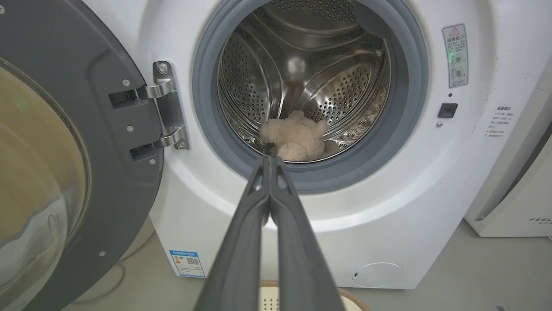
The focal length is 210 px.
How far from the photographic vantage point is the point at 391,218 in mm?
381

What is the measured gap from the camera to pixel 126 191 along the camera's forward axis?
29.3cm

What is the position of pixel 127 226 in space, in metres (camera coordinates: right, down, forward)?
(-0.218, 0.113, 0.312)

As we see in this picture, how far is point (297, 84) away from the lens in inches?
20.96

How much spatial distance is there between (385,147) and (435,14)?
0.186 meters

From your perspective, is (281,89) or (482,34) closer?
(482,34)

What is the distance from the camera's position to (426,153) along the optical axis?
1.096ft

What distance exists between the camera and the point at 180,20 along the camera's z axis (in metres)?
0.269

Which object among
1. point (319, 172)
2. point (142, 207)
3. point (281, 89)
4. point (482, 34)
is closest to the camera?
point (482, 34)

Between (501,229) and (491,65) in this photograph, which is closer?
(491,65)

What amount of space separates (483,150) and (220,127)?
0.414 m

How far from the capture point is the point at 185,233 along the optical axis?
45.2 centimetres

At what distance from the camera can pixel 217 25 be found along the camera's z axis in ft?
0.881

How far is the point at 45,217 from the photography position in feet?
0.610

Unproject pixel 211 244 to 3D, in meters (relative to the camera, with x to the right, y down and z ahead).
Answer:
(-0.134, 0.204, 0.462)

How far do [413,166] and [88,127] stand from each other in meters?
0.467

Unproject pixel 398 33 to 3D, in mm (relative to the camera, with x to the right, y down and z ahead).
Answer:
(155, -146, 253)

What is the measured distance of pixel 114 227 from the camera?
0.981 feet

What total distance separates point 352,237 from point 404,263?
0.152m

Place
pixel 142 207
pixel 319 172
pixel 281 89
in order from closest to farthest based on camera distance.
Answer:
pixel 142 207 → pixel 319 172 → pixel 281 89

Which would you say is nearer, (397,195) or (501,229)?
(397,195)

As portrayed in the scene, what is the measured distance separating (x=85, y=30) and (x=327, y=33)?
414 millimetres

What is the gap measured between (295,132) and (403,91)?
259 millimetres
